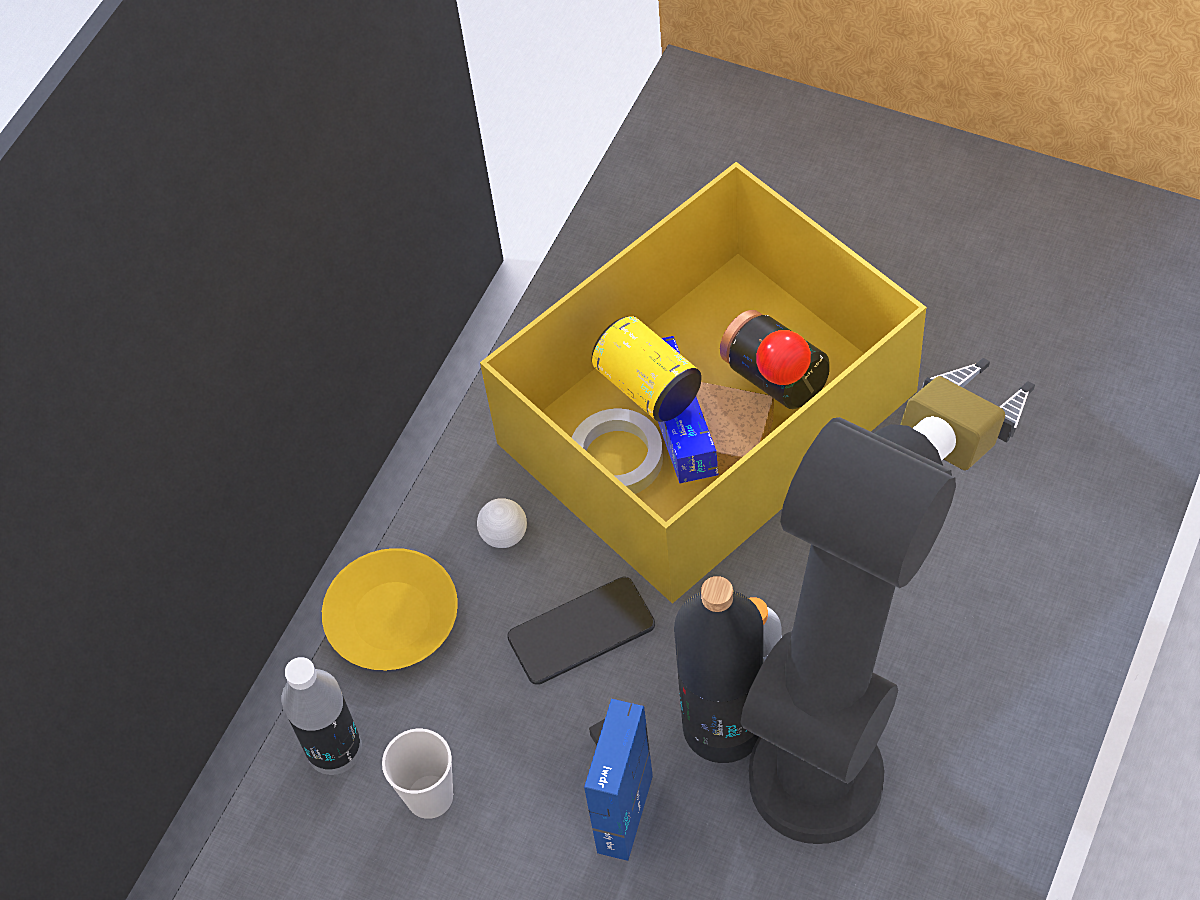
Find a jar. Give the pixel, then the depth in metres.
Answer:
[744,363], 2.350 metres

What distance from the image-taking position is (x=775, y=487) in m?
2.293

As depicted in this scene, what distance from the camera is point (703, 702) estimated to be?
2067 mm

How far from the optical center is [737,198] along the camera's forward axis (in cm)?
244.7

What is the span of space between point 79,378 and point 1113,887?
1520mm

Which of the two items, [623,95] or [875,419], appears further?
[623,95]

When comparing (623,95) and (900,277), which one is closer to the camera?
(900,277)

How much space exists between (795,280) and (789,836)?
27.33 inches

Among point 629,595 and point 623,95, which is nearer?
point 629,595

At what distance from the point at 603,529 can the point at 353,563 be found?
28.6 centimetres

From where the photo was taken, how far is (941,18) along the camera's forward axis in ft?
8.123

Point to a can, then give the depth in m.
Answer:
(646, 368), 2.268 m

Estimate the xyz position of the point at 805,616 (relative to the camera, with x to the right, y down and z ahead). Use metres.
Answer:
(0.189, 0.153, 1.885)

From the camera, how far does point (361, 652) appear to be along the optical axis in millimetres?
2274

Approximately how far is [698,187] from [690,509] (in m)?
0.594

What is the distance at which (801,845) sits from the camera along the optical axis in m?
2.132

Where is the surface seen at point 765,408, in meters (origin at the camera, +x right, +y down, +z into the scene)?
(0.191, -0.048, 2.359)

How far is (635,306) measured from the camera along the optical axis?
8.000ft

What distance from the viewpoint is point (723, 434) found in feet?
7.691
